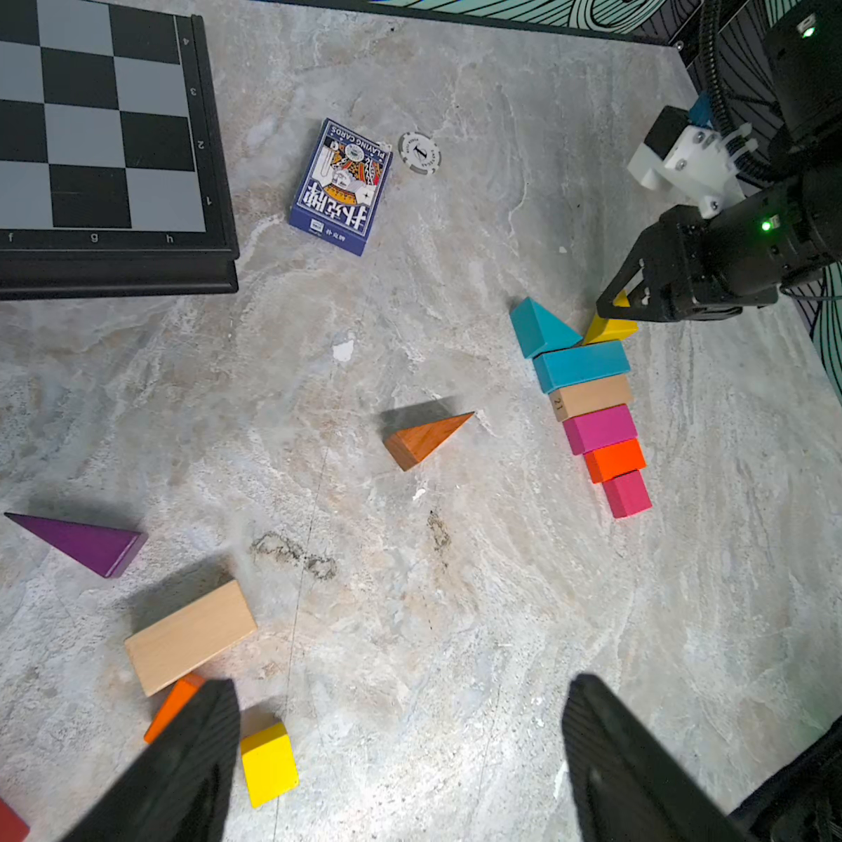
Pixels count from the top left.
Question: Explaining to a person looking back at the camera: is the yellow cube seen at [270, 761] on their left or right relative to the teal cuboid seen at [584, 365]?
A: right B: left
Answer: A

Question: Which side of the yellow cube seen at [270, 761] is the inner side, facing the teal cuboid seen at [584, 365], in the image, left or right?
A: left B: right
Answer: B

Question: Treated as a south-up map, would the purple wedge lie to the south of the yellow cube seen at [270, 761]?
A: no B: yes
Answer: B

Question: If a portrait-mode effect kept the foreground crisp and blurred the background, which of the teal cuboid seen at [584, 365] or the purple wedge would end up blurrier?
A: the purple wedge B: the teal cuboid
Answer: B

